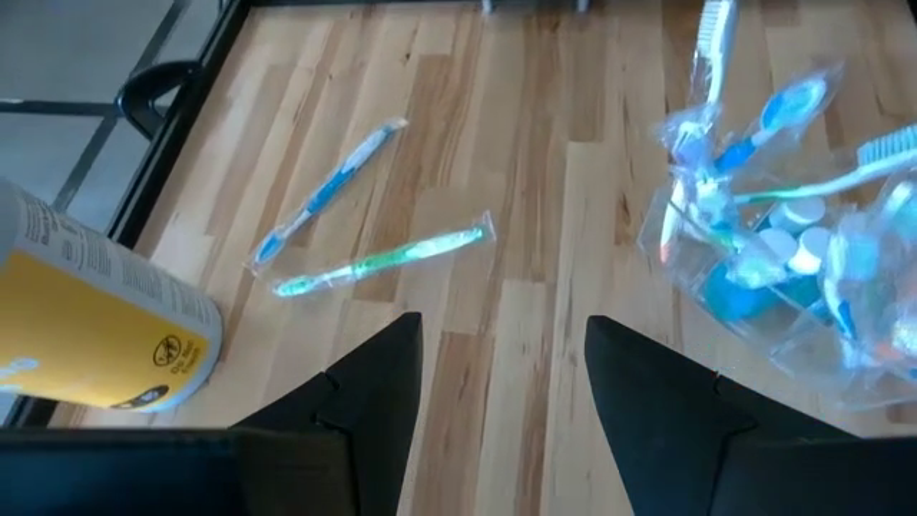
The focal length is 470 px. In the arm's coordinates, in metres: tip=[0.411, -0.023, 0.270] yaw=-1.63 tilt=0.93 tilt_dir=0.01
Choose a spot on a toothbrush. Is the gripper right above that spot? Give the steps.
Toothbrush: pixel (272, 244)
Where the gripper would land: (515, 488)
Offset right in the image ≈ -0.209 m
Offset up in the image ≈ 0.204 m
Image right, in the arm's axes = (cos(yaw), sin(yaw)) = (cos(-1.63), sin(-1.63)) = (-0.059, -0.998)
Image up, in the arm's axes = (-sin(yaw), cos(yaw)) = (0.998, -0.059)
Move = offset right × image right + offset up × image up = -0.209 × (-0.059, -0.998) + 0.204 × (0.998, -0.059) = (0.216, 0.197) m
Goal = tip + move = (0.411, -0.023) + (0.216, 0.197) = (0.627, 0.174) m
Distance to move = √(0.216² + 0.197²) = 0.292 m
Lined up (within 0.02 m)? 0.292 ≥ 0.02, so no
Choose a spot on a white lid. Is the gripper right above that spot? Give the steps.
White lid: pixel (804, 264)
Where the gripper would land: (515, 488)
Offset right in the image ≈ 0.173 m
Offset up in the image ≈ 0.099 m
Image right, in the arm's axes = (cos(yaw), sin(yaw)) = (cos(-1.63), sin(-1.63)) = (-0.059, -0.998)
Image up, in the arm's axes = (-sin(yaw), cos(yaw)) = (0.998, -0.059)
Move = offset right × image right + offset up × image up = 0.173 × (-0.059, -0.998) + 0.099 × (0.998, -0.059) = (0.089, -0.178) m
Goal = tip + move = (0.411, -0.023) + (0.089, -0.178) = (0.500, -0.201) m
Distance to move = √(0.089² + (-0.178)²) = 0.199 m
Lined up (within 0.02 m)? 0.199 ≥ 0.02, so no
